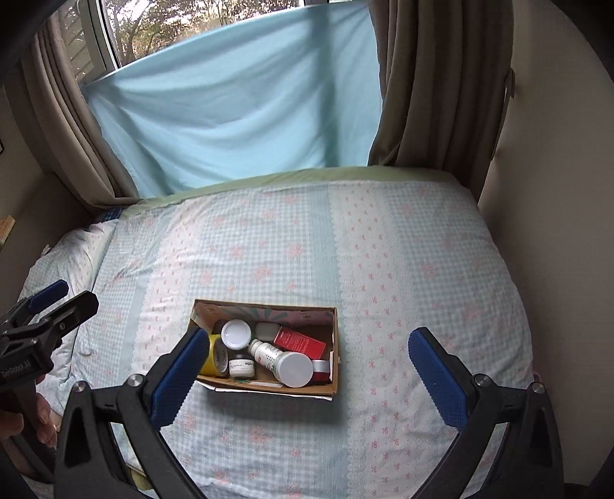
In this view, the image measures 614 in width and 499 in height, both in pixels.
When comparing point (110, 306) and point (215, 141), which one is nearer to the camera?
point (110, 306)

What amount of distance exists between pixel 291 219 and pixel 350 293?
0.954ft

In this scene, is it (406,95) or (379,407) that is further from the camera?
(406,95)

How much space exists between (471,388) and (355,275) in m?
0.517

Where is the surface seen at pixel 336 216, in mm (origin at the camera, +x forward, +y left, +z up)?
(681, -87, 133)

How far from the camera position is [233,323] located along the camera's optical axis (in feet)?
1.616

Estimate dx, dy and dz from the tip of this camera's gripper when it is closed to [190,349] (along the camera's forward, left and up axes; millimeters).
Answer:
(-33, 56, -5)

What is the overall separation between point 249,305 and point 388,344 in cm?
31.3

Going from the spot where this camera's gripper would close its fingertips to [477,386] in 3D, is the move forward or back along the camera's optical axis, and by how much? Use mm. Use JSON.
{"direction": "back", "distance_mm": 66}

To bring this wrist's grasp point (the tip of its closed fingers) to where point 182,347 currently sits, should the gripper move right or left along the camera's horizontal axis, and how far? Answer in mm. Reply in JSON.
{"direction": "left", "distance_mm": 59}

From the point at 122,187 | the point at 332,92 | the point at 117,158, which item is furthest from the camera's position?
the point at 122,187

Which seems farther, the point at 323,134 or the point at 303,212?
the point at 323,134

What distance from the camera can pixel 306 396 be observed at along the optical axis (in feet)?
1.202

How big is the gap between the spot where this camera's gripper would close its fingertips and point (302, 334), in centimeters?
36.7

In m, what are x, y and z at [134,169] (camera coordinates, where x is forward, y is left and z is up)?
(0.977, 0.965, 0.515)

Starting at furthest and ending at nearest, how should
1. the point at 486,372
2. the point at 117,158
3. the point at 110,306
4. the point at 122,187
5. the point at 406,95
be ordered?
the point at 122,187
the point at 117,158
the point at 110,306
the point at 406,95
the point at 486,372

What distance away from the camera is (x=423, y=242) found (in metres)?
0.597

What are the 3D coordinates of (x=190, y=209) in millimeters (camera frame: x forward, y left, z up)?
(791, 435, 199)

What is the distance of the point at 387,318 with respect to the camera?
1.670 feet

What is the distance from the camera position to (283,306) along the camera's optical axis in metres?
0.463

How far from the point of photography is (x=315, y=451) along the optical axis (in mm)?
365

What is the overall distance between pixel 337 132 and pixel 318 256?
2.022 feet

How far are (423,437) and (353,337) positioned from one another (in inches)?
11.34

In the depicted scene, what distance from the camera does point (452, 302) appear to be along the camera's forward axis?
0.496 m

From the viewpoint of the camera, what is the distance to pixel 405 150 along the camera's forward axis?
0.729 m

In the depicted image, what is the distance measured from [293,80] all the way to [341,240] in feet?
2.108

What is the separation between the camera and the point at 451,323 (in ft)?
1.547
